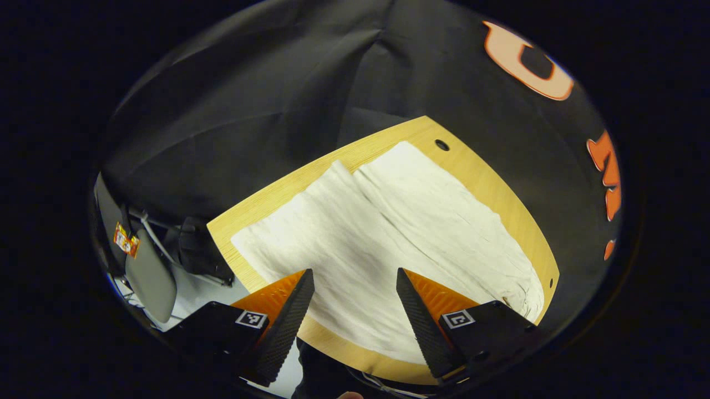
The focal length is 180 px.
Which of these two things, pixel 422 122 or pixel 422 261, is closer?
pixel 422 261

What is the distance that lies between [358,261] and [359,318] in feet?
0.361

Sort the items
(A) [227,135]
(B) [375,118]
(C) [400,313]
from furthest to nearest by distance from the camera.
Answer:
(B) [375,118] > (A) [227,135] > (C) [400,313]

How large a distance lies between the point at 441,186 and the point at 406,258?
0.773 feet

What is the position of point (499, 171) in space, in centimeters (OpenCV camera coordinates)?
(59.3, -14.3, 53.3)

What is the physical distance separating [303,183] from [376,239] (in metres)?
0.184

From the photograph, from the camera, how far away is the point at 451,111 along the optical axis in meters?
0.506

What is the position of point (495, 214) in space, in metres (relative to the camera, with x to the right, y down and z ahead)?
(0.424, 0.040, 0.409)

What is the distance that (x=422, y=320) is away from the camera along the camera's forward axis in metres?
0.077

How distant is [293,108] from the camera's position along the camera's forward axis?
0.551 m

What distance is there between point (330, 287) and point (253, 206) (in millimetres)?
211

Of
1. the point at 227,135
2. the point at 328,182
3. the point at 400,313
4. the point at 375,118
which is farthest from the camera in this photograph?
the point at 375,118

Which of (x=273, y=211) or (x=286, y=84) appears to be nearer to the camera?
(x=273, y=211)

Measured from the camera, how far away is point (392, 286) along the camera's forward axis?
26.1 cm

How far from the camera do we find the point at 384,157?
41.5 cm

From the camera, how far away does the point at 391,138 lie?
474 millimetres

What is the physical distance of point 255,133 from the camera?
565 millimetres

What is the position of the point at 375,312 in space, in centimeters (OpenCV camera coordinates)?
(3.5, 19.8, 23.0)

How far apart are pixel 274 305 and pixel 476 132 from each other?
0.751m

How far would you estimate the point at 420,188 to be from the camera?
0.389m

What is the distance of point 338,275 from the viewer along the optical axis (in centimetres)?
25.4

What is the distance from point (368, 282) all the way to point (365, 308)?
0.165ft
